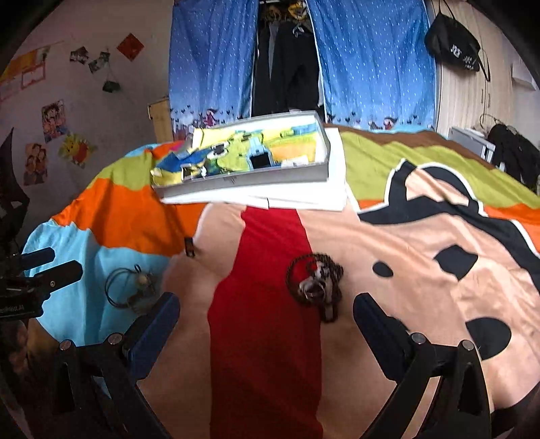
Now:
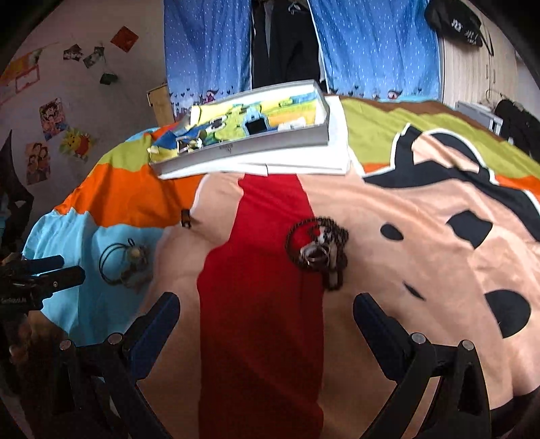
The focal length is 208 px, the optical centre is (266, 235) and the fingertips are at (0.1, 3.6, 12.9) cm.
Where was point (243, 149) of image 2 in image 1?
[246, 181]
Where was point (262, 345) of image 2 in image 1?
[266, 370]
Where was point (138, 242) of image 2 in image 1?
[144, 269]
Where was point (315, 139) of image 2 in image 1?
[315, 176]
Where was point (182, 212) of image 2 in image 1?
[185, 239]
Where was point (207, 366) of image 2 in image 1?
[216, 390]
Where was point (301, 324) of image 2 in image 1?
[302, 353]
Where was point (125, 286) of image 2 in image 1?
[131, 310]
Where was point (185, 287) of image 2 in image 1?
[194, 317]
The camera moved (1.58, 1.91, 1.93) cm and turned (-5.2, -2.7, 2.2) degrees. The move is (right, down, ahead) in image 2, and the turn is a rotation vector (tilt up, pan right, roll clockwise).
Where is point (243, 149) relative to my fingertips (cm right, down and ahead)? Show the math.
Match in image 1: (246, 181)
Lens distortion: too large to triangulate
Depth ≈ 31.7 cm
Right of the camera ≈ -3.7 cm
Down from the camera ≈ -14.0 cm
Offset = (right, down, depth) − fingertips = (-3.7, -14.0, 31.7) − (0.1, 3.6, 12.9) = (-3.8, -17.6, 18.8) cm
Between the fingers? no
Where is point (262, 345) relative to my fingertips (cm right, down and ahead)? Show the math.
Match in image 1: (266, 370)
Lens distortion: too large to triangulate
Depth ≈ 14.2 cm
Right of the camera ≈ -0.4 cm
Down from the camera ≈ 8.3 cm
Offset = (right, down, depth) − fingertips = (-0.4, 8.3, 14.2) − (0.1, 3.6, 12.9) = (-0.5, 4.7, 1.3) cm
Between the fingers? no
